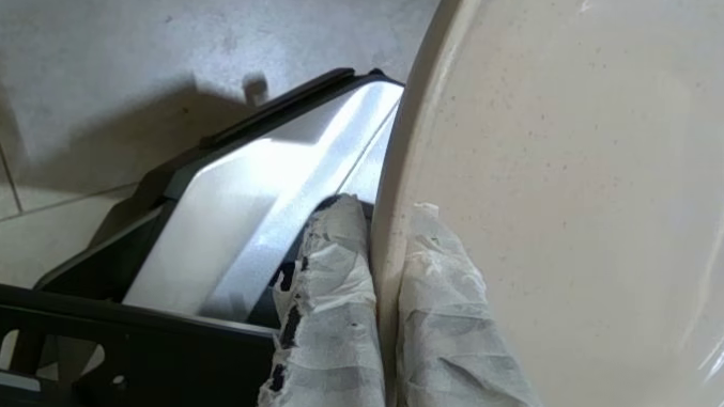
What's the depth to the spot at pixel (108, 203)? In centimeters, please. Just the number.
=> 66.1
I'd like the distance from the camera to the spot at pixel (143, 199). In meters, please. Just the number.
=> 0.497
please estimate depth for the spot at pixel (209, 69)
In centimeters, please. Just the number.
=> 69.1
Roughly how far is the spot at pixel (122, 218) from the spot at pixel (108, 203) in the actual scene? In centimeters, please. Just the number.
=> 15.3
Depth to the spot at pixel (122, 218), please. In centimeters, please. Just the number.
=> 52.2
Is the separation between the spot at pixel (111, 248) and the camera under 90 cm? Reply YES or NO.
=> YES
